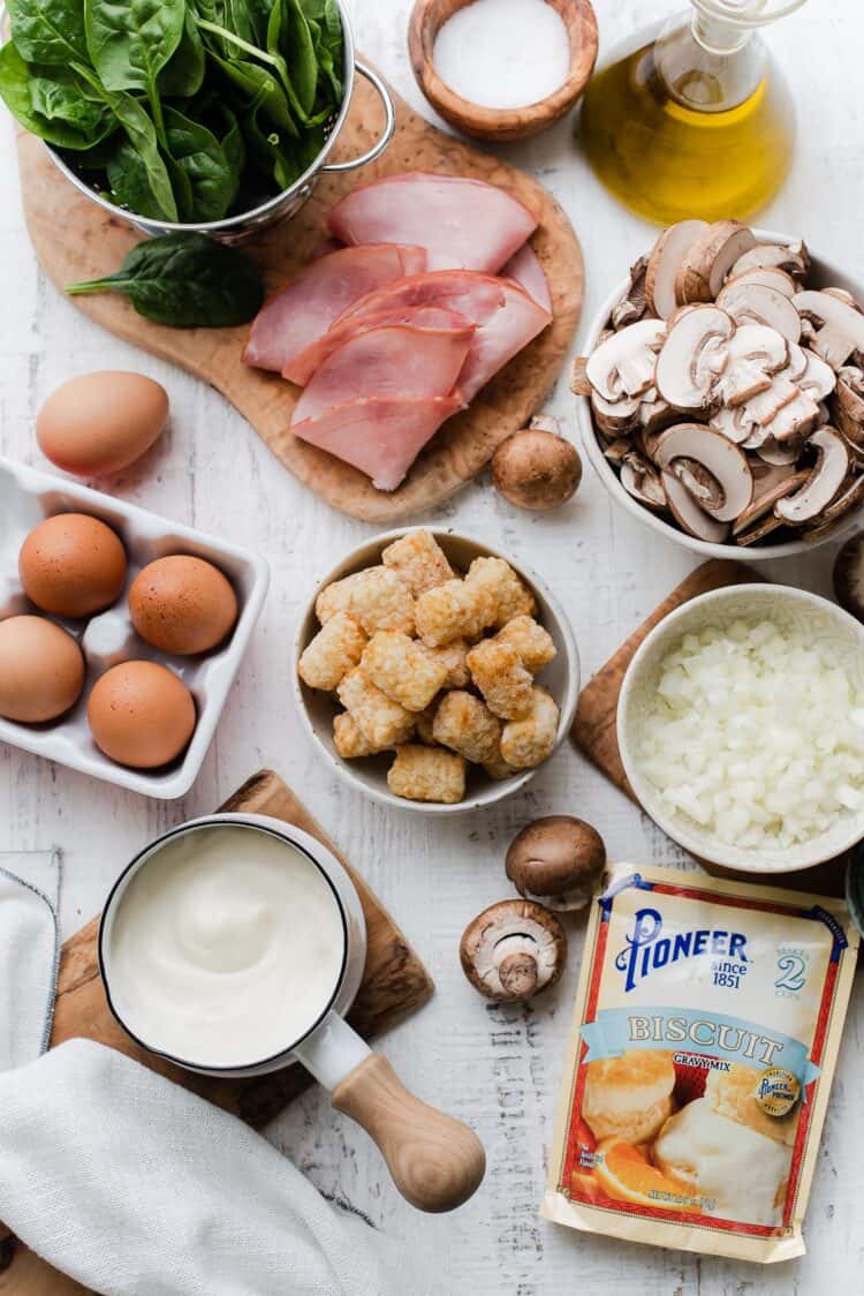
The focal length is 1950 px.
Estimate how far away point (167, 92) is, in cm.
75.2
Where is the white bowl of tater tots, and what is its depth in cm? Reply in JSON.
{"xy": [434, 671], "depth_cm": 74.8}
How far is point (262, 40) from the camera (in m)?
0.762
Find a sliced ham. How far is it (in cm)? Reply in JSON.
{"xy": [437, 218], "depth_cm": 82.4}
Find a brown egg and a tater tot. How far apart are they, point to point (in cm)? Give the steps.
Brown egg: at (101, 421), depth ~ 79.9 cm
Tater tot: at (370, 600), depth ~ 76.4 cm
Difference in the image plane ~ 13.3 cm
Depth difference = 79.9 - 76.4 = 3.5 cm
Total distance = sqrt(difference in the image plane**2 + depth difference**2) = sqrt(13.3**2 + 3.5**2) = 13.8 cm
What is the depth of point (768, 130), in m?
0.821
